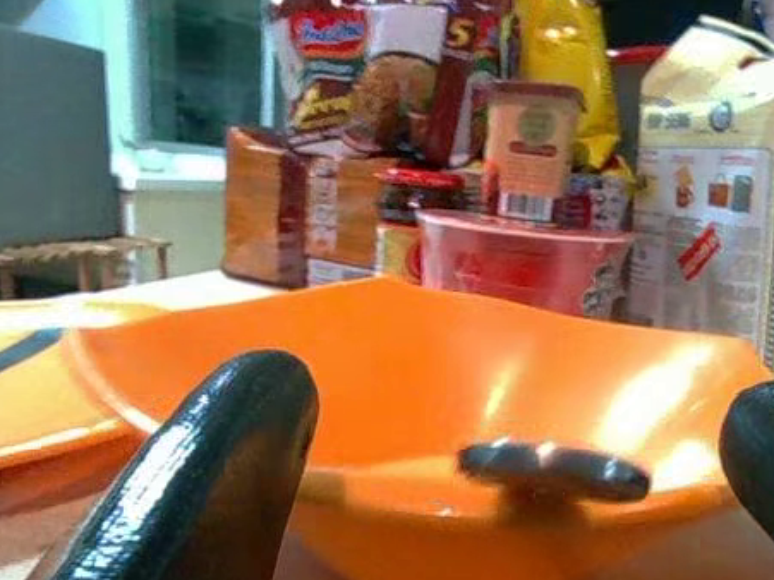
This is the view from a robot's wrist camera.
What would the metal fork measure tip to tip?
around 1.1 inches

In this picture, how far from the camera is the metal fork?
around 3.5 inches

